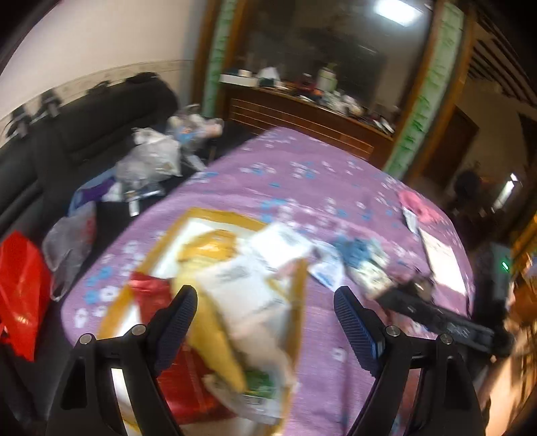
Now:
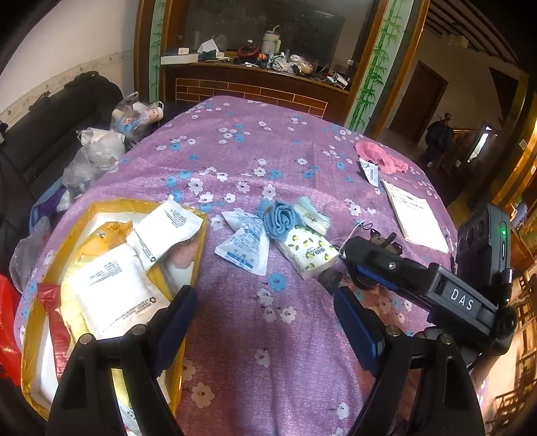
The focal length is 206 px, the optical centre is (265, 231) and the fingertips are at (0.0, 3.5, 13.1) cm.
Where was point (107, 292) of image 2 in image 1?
[238, 291]
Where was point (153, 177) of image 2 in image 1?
[245, 196]
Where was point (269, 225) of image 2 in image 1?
[346, 255]
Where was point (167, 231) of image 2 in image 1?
[282, 248]
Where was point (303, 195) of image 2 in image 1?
[365, 234]
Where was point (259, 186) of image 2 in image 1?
[335, 223]
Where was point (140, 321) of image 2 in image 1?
[269, 317]
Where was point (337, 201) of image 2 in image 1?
[387, 242]
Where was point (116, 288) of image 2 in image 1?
[247, 288]
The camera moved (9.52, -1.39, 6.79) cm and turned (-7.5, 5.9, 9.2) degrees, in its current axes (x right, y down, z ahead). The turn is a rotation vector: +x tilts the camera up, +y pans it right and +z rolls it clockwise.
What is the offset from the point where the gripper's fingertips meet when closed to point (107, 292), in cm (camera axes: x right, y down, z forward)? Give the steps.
Match in image 1: (238, 291)
Lens distortion: too large to triangulate
Depth by eye ≈ 13.2 cm
Right of the camera ≈ -13.4 cm
Down from the camera ≈ 5.2 cm
From the fingertips = (right, down, depth) - fingertips = (-13.4, 5.2, 13.2) - (0.0, 3.5, 13.1) = (-13.4, 1.7, 0.1) cm
Would closing now pinch that exact spot? no
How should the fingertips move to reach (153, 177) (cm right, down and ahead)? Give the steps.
Match in image 1: (245, 196)
Lens distortion: too large to triangulate
Depth by eye ≈ 27.8 cm
Right of the camera ≈ -17.4 cm
Down from the camera ≈ -8.4 cm
From the fingertips = (right, down, depth) - fingertips = (-17.4, -8.4, 27.8) - (0.0, 3.5, 13.1) = (-17.4, -11.9, 14.7) cm
Would closing now pinch that exact spot? no
